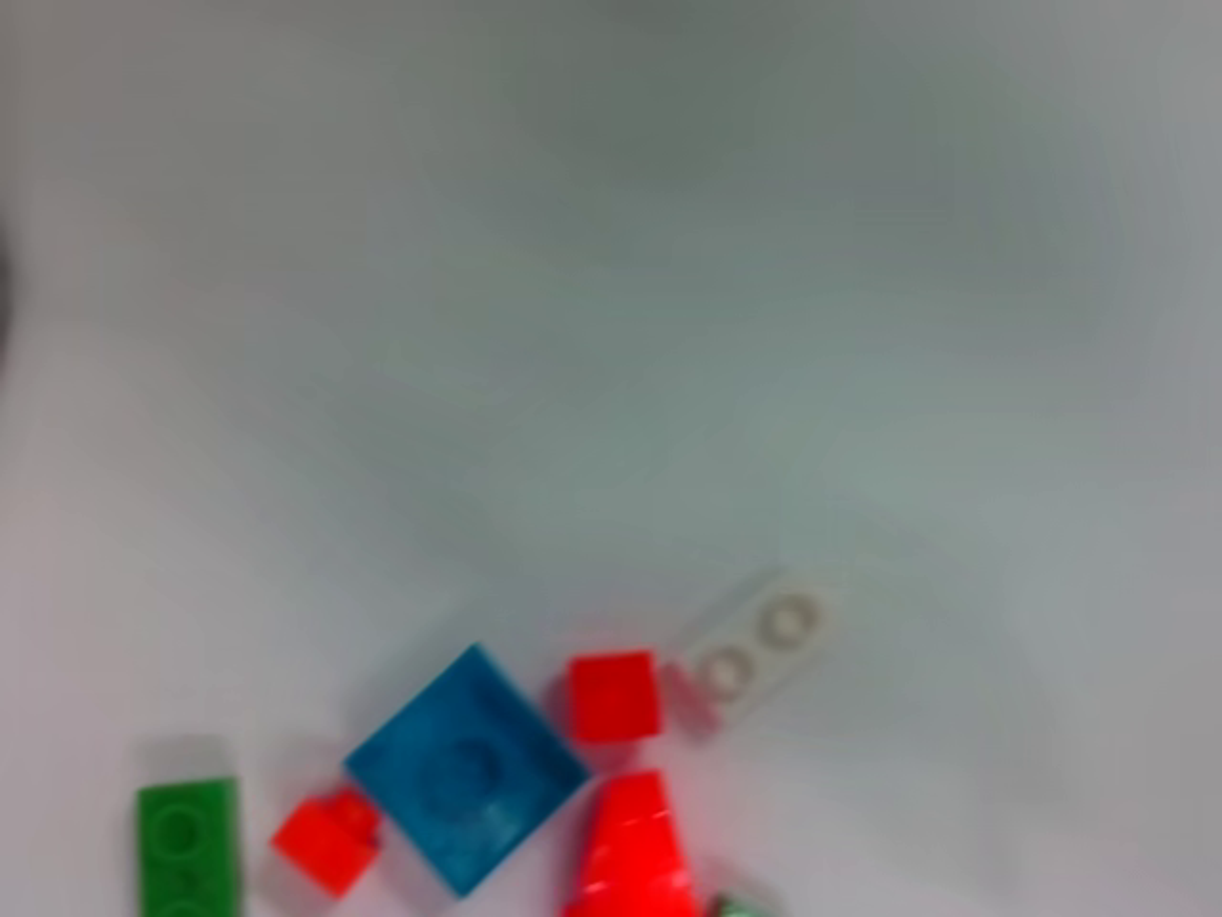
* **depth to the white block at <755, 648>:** 21.5 centimetres
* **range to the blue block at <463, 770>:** 20.6 centimetres
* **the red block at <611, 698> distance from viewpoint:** 20.9 centimetres
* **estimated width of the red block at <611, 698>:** 1.7 centimetres
